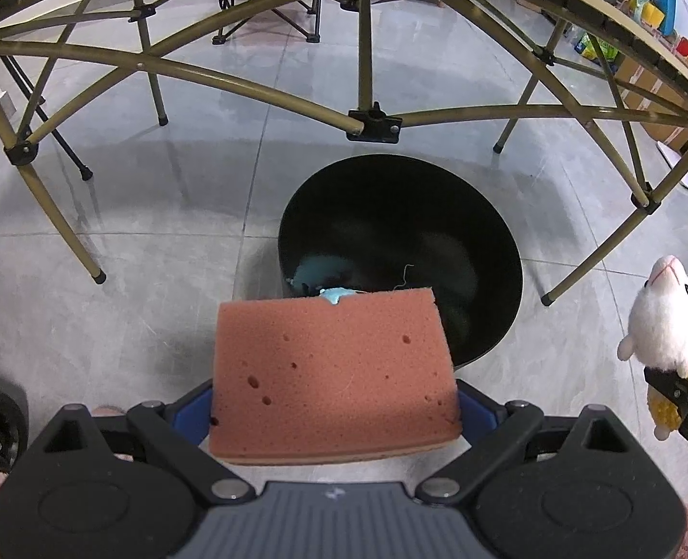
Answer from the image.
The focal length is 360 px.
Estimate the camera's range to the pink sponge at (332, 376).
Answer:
roughly 13.2 cm
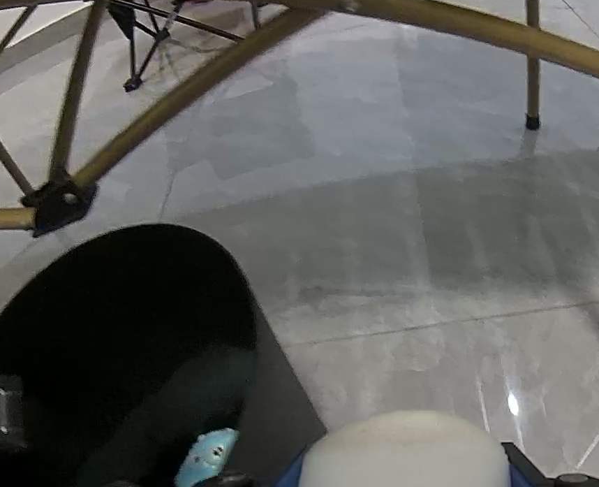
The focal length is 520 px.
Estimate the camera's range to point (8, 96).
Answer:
roughly 164.5 cm
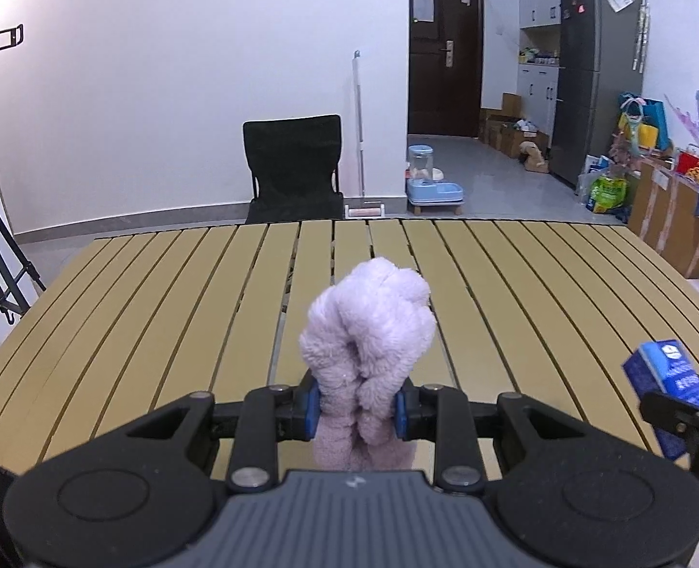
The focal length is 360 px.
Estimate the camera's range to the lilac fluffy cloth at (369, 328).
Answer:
roughly 11.8 cm
